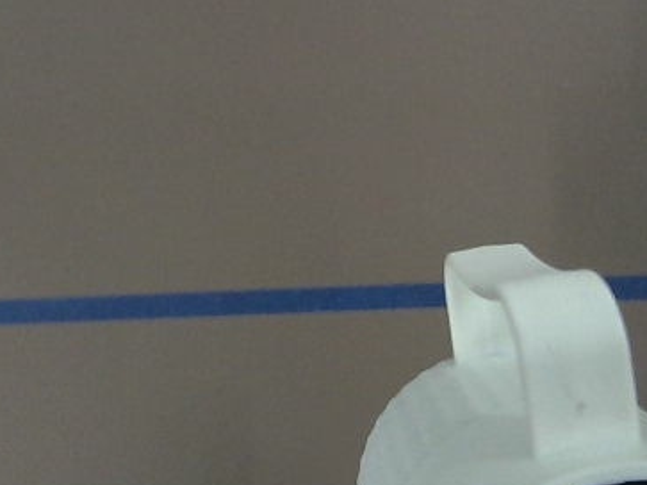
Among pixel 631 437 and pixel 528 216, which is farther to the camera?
pixel 528 216

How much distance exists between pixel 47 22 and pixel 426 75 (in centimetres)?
14.7

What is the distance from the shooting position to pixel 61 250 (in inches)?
12.70

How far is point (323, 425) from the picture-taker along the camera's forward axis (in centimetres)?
32.8

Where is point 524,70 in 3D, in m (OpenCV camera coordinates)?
(0.077, -0.066, 0.316)

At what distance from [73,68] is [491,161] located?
164 mm

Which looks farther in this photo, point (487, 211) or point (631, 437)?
point (487, 211)

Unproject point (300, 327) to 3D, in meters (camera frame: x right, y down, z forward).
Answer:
(-0.009, 0.033, 0.325)

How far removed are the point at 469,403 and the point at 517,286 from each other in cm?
3.1

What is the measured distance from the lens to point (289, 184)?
12.60 inches

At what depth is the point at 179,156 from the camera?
319 mm

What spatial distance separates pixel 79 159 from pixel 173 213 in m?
0.042

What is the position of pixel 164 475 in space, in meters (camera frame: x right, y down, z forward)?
(-0.062, 0.091, 0.330)

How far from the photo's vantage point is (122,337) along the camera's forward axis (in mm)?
325

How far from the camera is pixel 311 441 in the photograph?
0.329m

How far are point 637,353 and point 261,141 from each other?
16.8cm

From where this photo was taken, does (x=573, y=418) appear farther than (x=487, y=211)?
No

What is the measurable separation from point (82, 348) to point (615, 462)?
8.99 inches

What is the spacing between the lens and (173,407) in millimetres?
328

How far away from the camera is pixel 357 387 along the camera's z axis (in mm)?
327

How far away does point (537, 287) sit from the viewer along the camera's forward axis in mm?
153
